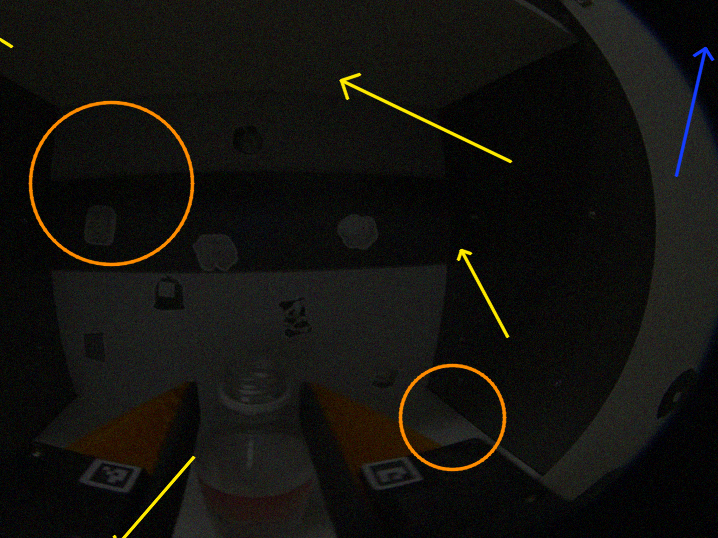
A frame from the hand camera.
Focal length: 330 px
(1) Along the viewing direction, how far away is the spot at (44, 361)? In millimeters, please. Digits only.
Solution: 205
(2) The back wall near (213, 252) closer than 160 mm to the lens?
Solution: no
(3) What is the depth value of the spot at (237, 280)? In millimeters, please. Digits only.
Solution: 296
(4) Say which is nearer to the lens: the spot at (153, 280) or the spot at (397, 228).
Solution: spot at (153, 280)
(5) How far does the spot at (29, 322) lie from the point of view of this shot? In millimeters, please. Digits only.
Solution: 187
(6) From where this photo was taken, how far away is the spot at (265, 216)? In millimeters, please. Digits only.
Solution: 298
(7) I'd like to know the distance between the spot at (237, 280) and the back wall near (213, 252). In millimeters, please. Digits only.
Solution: 39
